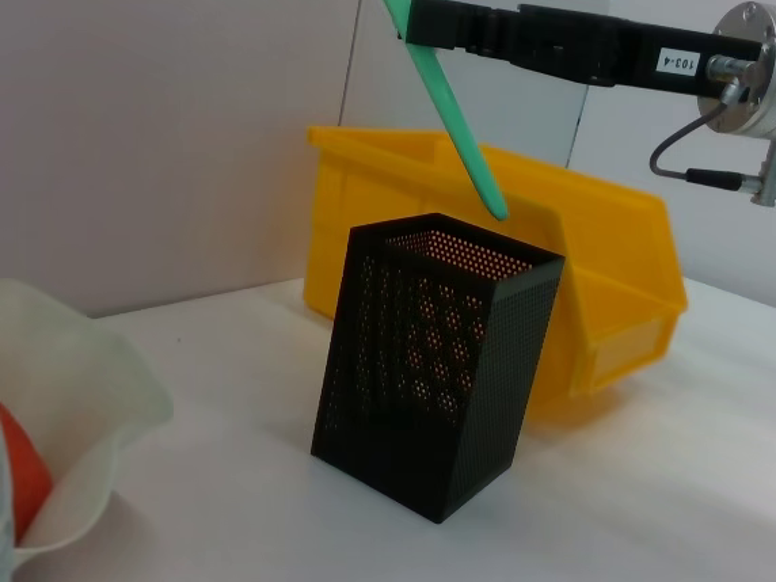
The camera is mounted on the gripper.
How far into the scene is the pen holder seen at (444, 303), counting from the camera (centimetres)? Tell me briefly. The depth of the pen holder seen at (444, 303) is 32.6 cm.
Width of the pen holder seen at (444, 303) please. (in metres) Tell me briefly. Measured across, the pen holder seen at (444, 303) comes to 0.094 m.
